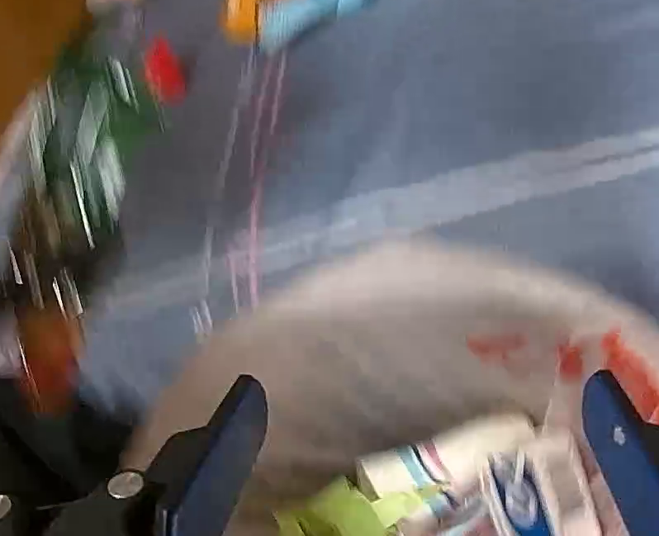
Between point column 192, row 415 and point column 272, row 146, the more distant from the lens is point column 272, row 146.
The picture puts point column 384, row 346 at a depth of 222 millimeters.
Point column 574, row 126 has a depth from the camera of 234 millimeters.
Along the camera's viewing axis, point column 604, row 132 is 224 millimeters out.
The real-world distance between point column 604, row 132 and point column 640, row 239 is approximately 61 millimeters.
